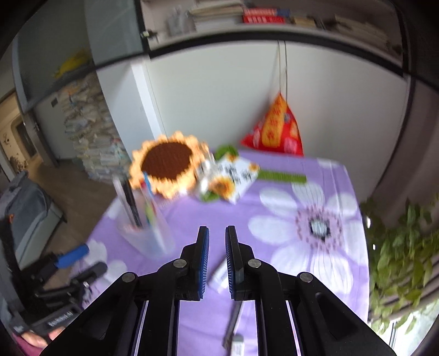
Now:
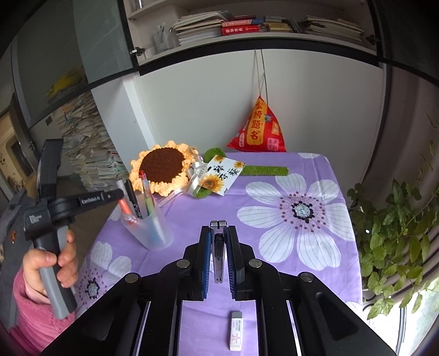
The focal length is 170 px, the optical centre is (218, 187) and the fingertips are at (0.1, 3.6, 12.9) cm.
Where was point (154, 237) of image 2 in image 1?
[153, 246]
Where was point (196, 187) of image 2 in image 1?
[205, 190]
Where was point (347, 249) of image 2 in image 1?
[360, 275]
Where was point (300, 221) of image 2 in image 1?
[316, 239]
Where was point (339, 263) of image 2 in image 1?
[350, 289]
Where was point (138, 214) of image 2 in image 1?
[136, 218]
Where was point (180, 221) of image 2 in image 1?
[183, 228]
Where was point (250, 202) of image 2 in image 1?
[264, 213]
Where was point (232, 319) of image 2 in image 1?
[233, 343]
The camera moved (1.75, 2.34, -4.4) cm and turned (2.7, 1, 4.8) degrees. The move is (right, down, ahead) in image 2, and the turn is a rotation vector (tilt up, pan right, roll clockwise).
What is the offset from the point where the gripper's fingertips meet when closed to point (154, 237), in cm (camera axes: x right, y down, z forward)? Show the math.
In image 1: (153, 246)
Lens distortion: too large to triangulate
Estimated depth ≈ 27.5 cm
Right of the camera ≈ -11.3 cm
Down from the camera ≈ 8.8 cm
Offset = (right, down, depth) - fingertips = (-11.3, 8.8, 27.5) - (0.1, 3.6, 12.9) = (-11.4, 5.2, 14.6) cm
Between the fingers? no
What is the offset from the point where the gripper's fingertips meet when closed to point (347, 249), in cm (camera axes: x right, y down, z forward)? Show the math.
In image 1: (360, 275)
Lens distortion: too large to triangulate
Estimated depth ≈ 22.3 cm
Right of the camera ≈ 23.4 cm
Down from the camera ≈ 11.3 cm
Offset = (right, down, depth) - fingertips = (23.4, 11.3, 22.3) - (0.1, 3.6, 12.9) = (23.3, 7.7, 9.4) cm
Between the fingers? no
